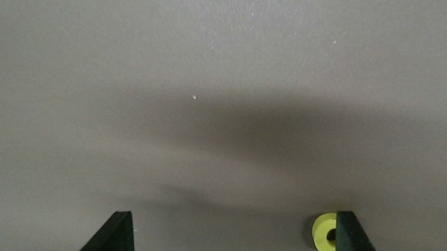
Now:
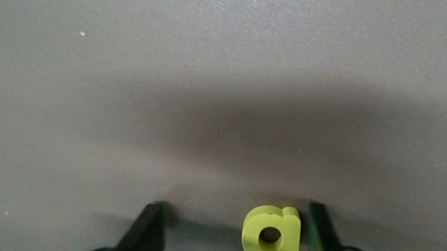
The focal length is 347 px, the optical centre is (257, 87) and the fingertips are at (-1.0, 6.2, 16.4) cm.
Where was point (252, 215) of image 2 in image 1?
[322, 221]
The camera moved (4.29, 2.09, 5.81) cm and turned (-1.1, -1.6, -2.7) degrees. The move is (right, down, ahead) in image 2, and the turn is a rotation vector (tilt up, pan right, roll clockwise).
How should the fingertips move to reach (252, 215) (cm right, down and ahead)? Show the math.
Same point in image 1: (322, 221)
Lens distortion: small
With the camera's turn undone = (322, 221) rotated by (1.1, 1.6, 2.7) degrees = (325, 217)
Shift in x = 325 - 252 = 73 px
Pixels from centre = 325 - 257 = 68 px
Depth = (focal length · move right - pixels from centre · move ahead) / shift = (347 · 4.29 - 68 · 5.81) / 73 = (1488.63 - 395.08) / 73 = 1093.55 / 73 = 15.0 cm
Right of the camera = (x - centre x) · depth / focal length = (252 - 257) · 15.0 / 347 = -0.2 cm
Down from the camera = (y - centre y) · depth / focal length = (215 - 87) · 15.0 / 347 = 5.5 cm
From the fingertips = (right, down, depth) - fingertips = (-0.2, 5.5, 15.0) - (-1.0, 6.2, 16.4) = (0.8, -0.7, -1.4) cm
Between the fingers? yes
